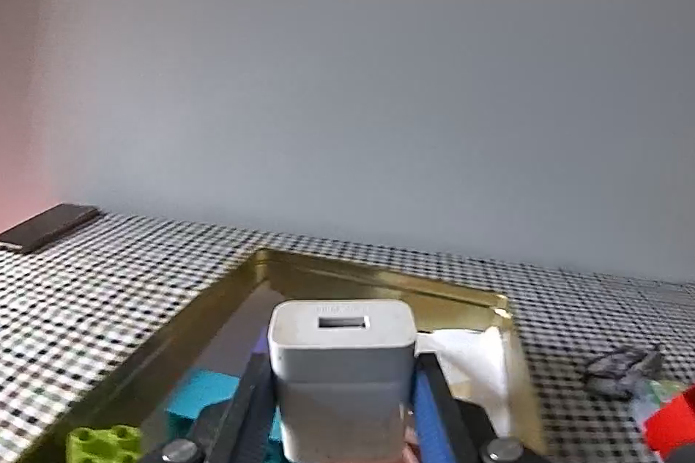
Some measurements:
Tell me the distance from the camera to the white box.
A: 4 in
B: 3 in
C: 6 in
A
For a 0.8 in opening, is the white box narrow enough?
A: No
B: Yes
A
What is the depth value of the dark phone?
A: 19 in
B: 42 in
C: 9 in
A
